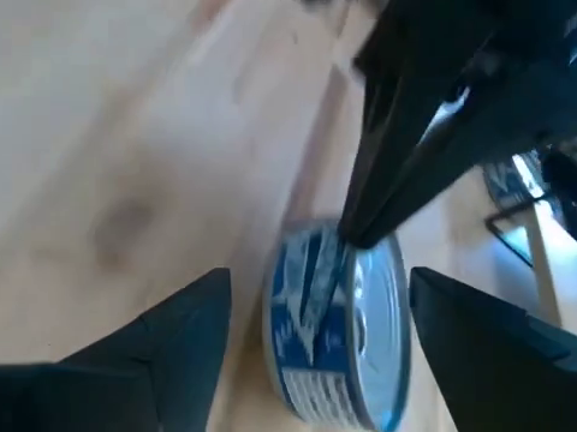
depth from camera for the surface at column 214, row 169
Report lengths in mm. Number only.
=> 191
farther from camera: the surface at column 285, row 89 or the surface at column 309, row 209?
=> surface at column 285, row 89
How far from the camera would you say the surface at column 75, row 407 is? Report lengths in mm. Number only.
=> 41
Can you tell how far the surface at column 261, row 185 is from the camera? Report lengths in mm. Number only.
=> 207
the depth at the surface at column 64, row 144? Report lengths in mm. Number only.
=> 150
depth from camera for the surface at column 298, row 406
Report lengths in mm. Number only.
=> 132
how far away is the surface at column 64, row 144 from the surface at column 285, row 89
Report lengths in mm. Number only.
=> 147
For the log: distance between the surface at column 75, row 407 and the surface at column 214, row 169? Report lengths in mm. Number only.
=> 157
